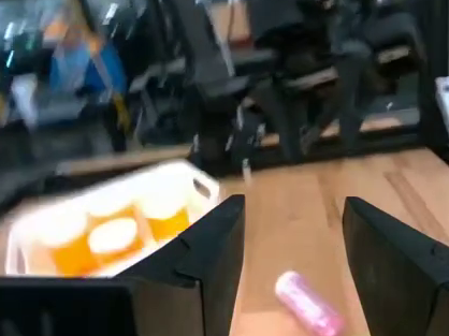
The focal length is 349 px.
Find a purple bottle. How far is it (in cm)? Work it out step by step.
Pixel: (306, 302)
Edge pixels: (297, 319), (320, 296)
Size in pixels = sqrt((320 - 297)**2 + (319 - 296)**2) = 33 px
Actual size ~ 2.6 cm
Distance = focal length * actual size / size in pixels = 349 * 2.6 / 33 = 27.5 cm
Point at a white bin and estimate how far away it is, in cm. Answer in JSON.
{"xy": [112, 229], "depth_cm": 34.0}
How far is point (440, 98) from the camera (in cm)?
50.2
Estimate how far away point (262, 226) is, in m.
0.43
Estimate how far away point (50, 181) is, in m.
0.67
